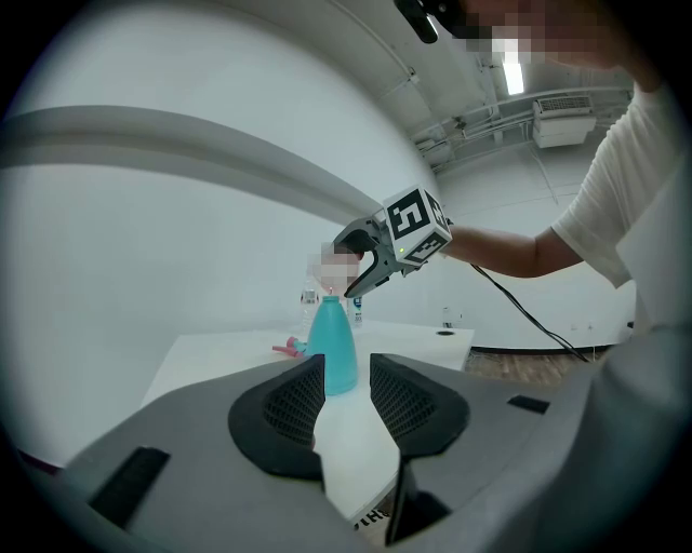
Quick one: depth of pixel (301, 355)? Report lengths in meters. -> 0.322 meters or so.
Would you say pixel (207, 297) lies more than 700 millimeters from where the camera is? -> No
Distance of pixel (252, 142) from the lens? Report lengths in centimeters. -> 46.7 centimeters from the camera.
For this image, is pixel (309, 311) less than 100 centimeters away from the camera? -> Yes
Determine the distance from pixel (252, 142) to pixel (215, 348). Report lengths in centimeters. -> approx 71.0 centimeters
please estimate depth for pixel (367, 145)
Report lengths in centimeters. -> Close to 97.4 centimeters.
